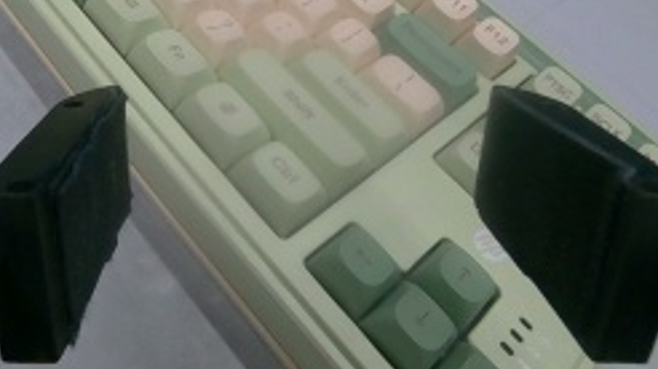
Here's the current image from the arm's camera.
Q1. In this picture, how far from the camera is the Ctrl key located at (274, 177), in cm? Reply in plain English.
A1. The camera is separated from the Ctrl key located at (274, 177) by 14.9 centimeters.

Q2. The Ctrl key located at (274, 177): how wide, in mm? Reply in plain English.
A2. The width of the Ctrl key located at (274, 177) is 21 millimeters.

